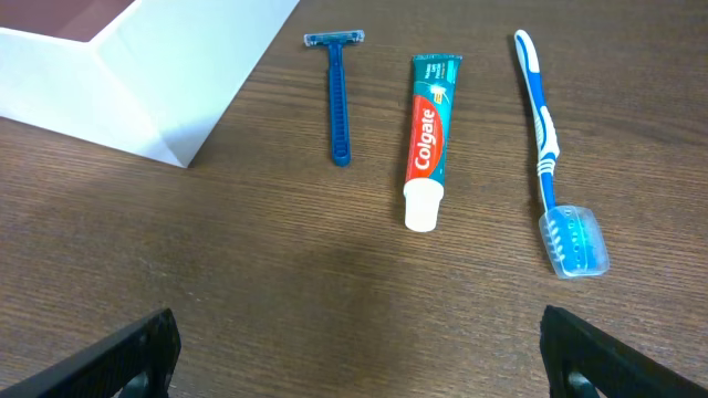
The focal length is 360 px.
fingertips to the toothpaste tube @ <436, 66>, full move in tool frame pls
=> right: 5.9 cm, up: 5.0 cm, forward: 19.4 cm
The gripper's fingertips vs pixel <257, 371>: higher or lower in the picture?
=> higher
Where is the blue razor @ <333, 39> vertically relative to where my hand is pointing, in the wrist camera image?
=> up: 6.8 cm
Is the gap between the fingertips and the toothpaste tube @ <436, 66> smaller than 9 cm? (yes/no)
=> no
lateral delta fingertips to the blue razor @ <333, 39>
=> left: 1.5 cm
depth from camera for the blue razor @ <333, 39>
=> 28.0 cm
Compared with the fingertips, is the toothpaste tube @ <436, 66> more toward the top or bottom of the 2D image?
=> top
